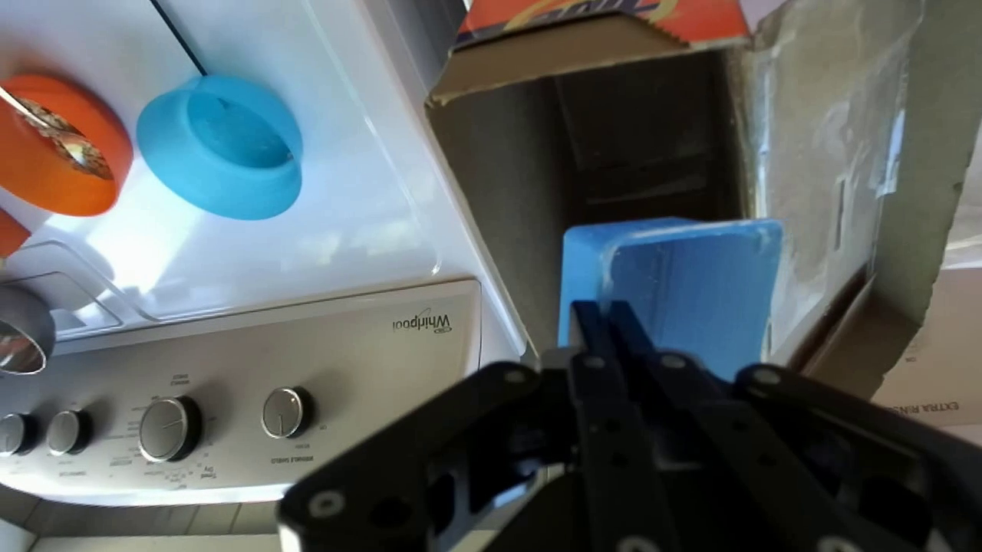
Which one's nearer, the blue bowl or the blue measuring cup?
the blue measuring cup
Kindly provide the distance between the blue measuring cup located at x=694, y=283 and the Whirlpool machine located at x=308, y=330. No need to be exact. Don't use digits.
fifty centimetres
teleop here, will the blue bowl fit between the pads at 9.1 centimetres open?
no
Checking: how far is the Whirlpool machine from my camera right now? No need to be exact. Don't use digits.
sixty centimetres
